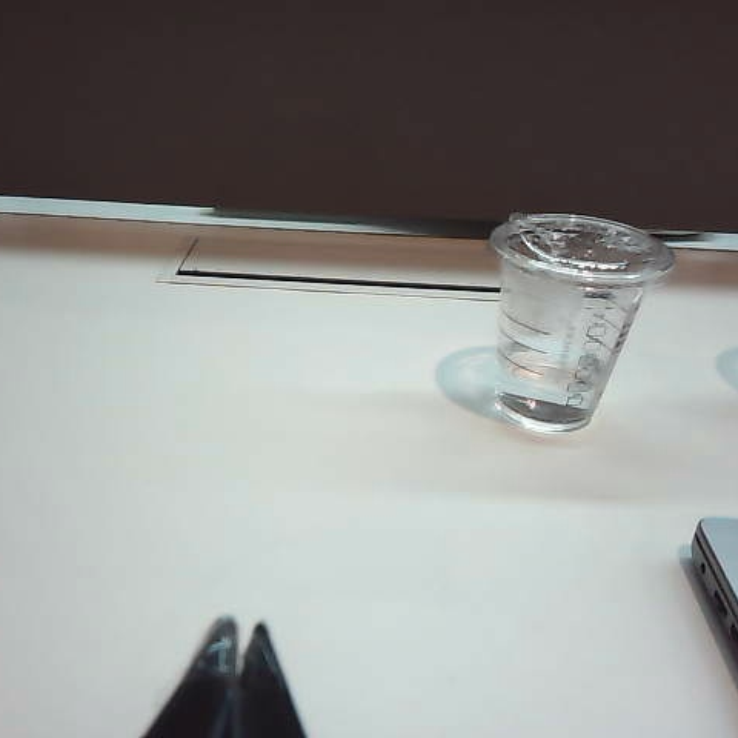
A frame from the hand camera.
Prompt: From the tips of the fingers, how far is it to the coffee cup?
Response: 33.5 cm from the fingertips.

